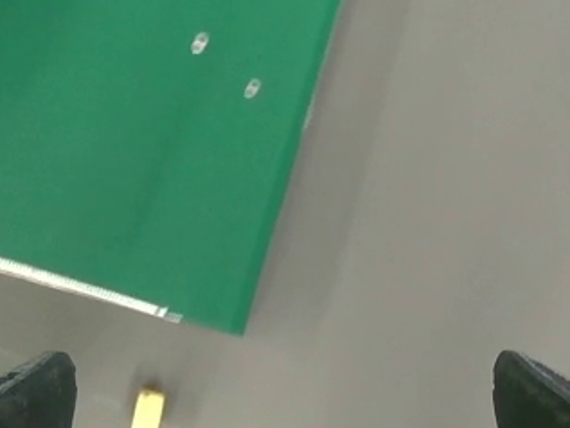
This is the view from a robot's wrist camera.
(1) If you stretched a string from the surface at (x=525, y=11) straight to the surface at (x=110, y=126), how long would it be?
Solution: About 11.2 inches.
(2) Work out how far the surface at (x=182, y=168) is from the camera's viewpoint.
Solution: About 13.3 inches.
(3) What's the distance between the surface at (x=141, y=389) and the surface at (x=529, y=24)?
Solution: About 13.2 inches.
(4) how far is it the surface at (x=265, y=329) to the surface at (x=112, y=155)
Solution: About 5.3 inches.
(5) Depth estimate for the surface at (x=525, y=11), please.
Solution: About 18.4 inches.
